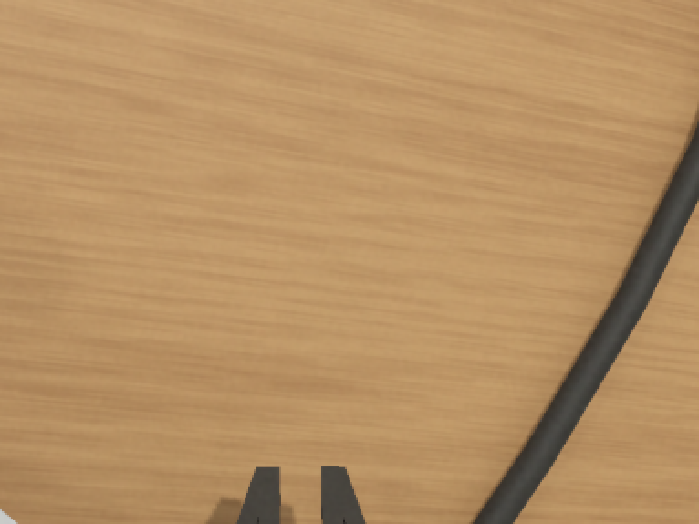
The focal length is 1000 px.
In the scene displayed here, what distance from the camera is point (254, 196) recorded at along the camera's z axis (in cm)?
18.1

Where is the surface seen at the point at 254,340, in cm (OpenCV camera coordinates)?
(-1.8, 1.4, 18.6)

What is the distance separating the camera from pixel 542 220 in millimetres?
204

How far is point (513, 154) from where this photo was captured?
19.9cm

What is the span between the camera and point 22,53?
163 millimetres

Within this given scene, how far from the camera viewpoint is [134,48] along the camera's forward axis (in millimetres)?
169

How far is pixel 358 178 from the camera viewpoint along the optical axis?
0.617 feet

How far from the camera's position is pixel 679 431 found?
0.224 m

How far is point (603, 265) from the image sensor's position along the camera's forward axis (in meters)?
0.211

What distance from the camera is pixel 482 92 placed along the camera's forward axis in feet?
0.638

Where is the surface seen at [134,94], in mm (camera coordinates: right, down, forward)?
(-38, -29, 170)

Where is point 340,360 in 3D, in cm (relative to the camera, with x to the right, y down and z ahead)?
(-0.2, 1.9, 19.3)
